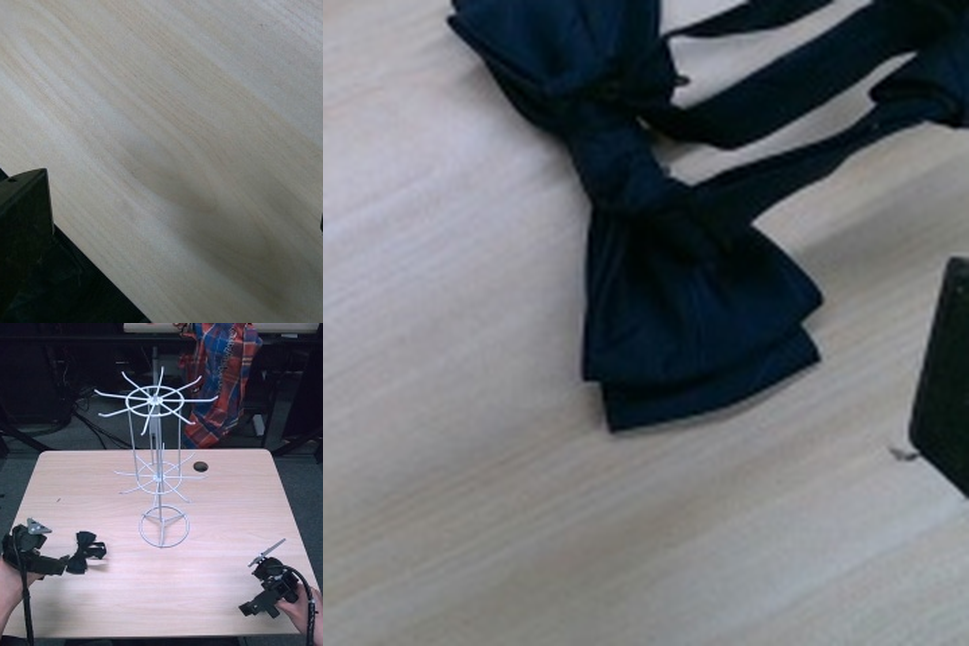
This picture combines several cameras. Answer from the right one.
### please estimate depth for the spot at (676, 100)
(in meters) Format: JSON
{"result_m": 0.206}

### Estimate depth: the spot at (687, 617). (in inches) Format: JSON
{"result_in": 7.2}

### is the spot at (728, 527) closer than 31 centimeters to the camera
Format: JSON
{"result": true}

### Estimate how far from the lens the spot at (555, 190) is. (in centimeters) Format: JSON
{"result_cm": 19.9}

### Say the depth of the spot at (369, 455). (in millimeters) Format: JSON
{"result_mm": 182}

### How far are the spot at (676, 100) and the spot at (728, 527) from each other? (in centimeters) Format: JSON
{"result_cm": 10.1}

